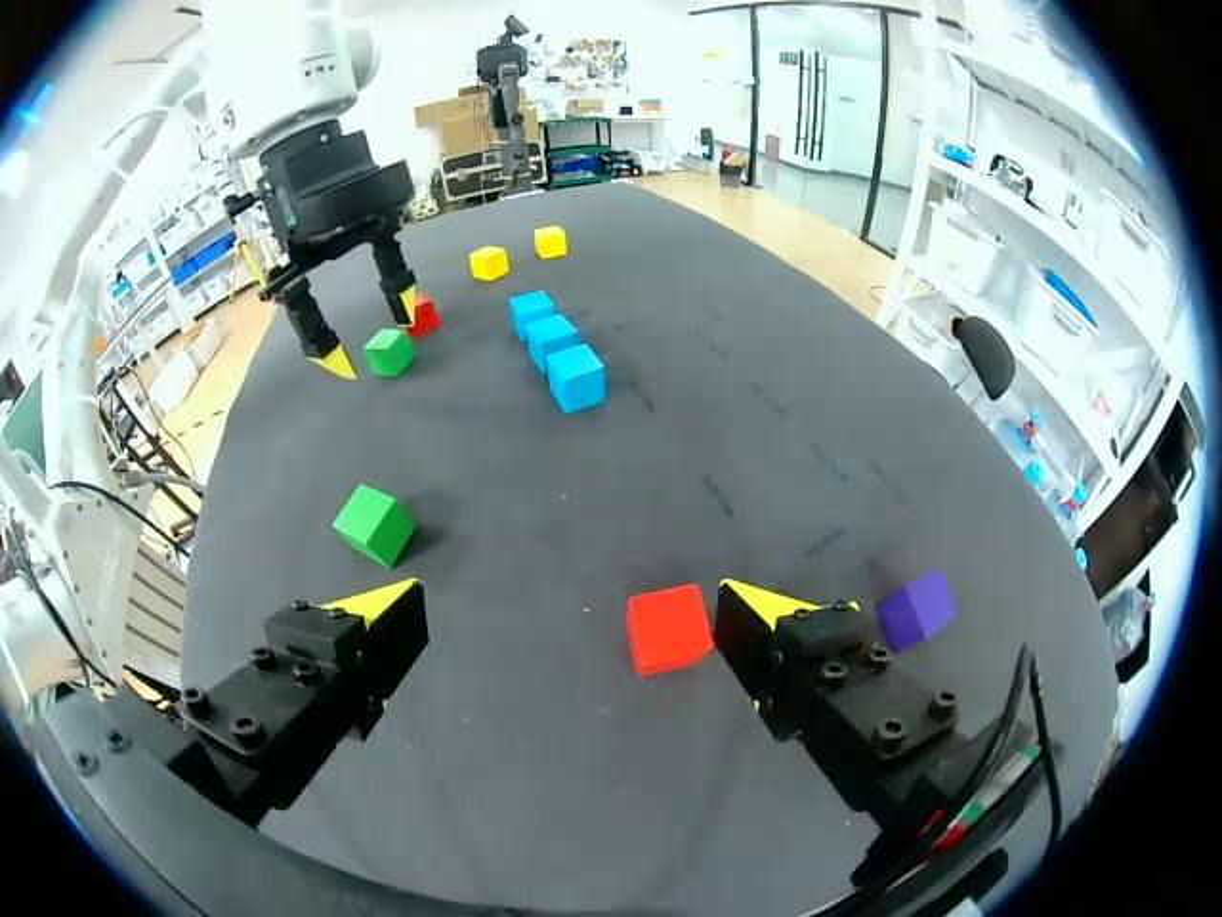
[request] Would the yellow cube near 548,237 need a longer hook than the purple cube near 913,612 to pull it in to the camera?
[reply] yes
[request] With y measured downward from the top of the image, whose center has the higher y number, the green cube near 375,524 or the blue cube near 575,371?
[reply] the green cube
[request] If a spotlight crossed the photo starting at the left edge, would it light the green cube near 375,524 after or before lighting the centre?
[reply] before
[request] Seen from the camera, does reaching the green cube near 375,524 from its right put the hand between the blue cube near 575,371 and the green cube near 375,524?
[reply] yes
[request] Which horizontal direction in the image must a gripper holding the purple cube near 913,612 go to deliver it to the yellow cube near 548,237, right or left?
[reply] left
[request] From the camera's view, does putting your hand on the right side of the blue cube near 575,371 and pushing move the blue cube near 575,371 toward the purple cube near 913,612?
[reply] no
